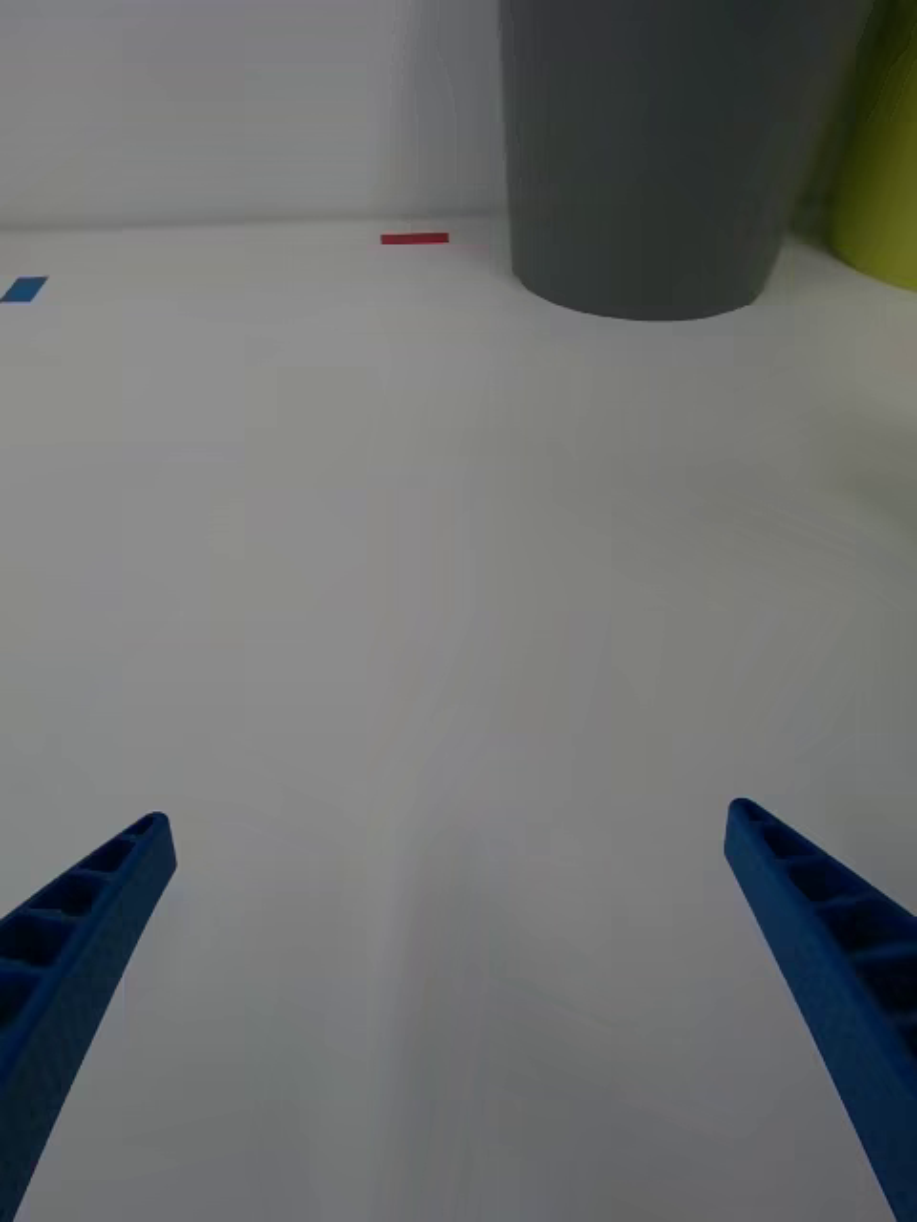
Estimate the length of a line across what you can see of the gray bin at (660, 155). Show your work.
Physical size ≈ 15.7 cm
Edges: (507, 160), (814, 160)
Size in the image = 814 - 507 = 307 px
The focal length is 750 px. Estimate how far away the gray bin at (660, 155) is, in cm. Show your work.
Distance from the camera = focal length · physical size / size in the image = 750 · 15.7 / 307 = 38.4 cm
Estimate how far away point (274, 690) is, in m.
0.231
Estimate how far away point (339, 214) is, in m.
0.522
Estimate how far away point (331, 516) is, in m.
0.291
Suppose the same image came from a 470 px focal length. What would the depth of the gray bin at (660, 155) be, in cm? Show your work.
Distance from the camera = focal length · physical size / size in the image = 470 · 15.7 / 307 = 24.0 cm
